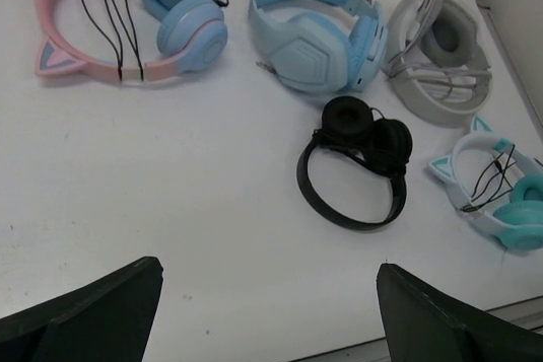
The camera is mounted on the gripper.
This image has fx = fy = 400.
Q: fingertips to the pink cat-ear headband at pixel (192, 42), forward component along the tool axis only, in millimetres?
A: 357 mm
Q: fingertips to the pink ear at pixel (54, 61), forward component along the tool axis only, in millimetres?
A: 312 mm
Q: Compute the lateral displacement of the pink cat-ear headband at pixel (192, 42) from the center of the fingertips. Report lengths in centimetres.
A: 9.9 cm left
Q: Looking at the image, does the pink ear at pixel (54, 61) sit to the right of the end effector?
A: no
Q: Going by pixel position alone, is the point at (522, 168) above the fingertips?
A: yes
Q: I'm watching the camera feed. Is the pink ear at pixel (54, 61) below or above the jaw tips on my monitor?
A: above
